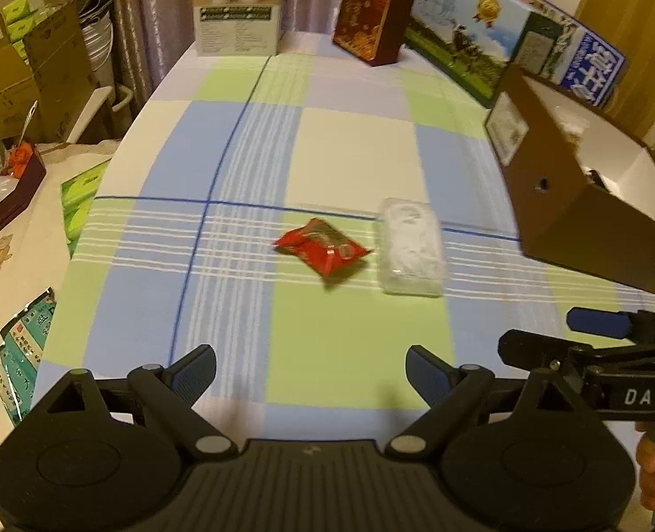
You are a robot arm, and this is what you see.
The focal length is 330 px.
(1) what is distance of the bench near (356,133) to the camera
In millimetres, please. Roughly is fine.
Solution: 375 mm
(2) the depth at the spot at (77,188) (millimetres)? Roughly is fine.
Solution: 489 mm
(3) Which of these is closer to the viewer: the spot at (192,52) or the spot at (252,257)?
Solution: the spot at (252,257)
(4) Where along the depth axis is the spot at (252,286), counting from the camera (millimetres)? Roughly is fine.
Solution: 259 mm
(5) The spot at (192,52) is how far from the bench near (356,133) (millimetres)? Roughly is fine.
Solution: 333 mm
